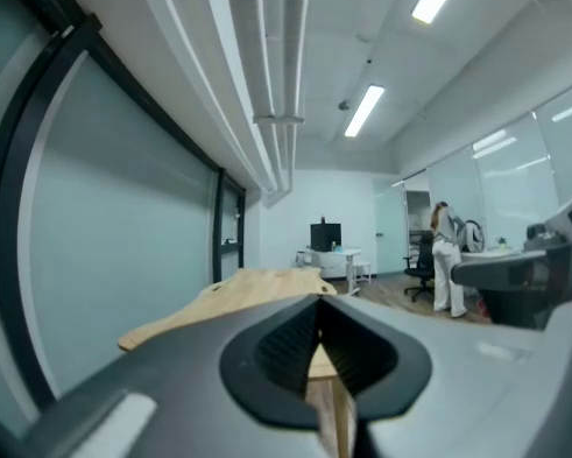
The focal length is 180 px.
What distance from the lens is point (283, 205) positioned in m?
3.851

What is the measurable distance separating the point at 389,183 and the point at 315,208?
206.7cm

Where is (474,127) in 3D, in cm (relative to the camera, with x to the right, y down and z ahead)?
(289.8, -154.4, 150.6)

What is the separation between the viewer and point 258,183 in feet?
8.360

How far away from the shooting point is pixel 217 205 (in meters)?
1.851

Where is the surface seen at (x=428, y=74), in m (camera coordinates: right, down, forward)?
(2.152, -2.440, 1.570)

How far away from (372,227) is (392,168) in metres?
1.726

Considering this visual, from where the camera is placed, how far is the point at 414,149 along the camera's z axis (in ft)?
10.192

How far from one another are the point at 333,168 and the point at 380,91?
89.08 inches

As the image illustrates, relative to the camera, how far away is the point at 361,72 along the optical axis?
1.895 m

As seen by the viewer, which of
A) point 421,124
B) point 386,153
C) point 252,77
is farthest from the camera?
point 386,153

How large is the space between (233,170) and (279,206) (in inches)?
76.79

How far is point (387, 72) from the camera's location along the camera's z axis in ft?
5.878

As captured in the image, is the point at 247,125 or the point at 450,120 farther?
the point at 450,120

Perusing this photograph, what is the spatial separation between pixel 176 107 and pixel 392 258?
454.8 centimetres

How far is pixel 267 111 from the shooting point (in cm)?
121.2

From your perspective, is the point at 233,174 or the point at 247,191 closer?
the point at 233,174

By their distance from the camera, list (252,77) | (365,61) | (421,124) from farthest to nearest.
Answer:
(421,124) → (365,61) → (252,77)

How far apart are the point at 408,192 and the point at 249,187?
3911mm

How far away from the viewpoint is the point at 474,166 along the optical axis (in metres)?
1.693

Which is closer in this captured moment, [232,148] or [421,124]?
[232,148]

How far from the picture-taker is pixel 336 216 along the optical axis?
12.517 feet

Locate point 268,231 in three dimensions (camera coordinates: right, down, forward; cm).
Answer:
(-37.6, 5.1, 382.6)
